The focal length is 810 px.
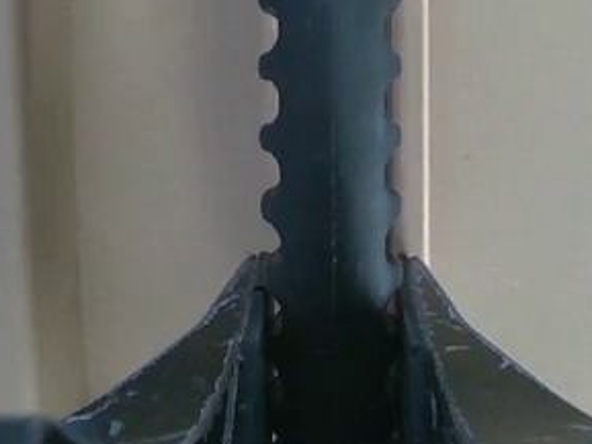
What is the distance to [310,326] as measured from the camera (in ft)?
0.40

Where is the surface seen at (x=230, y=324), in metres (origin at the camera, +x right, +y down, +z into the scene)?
(-0.008, 0.013, 0.108)

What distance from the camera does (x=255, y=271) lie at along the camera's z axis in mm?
128

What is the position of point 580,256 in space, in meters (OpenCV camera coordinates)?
(0.061, 0.008, 0.170)

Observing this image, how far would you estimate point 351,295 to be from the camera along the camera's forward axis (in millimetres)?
122

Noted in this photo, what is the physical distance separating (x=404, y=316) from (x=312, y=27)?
45mm

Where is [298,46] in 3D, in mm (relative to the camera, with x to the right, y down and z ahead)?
(0, -27, 120)

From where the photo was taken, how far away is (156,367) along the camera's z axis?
95 mm

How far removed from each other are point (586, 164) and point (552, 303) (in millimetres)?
31

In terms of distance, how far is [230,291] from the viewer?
123mm

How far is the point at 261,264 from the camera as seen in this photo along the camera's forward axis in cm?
12.6

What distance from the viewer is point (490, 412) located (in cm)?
7.8

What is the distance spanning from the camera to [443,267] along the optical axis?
17.6 centimetres

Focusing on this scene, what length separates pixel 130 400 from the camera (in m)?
0.08
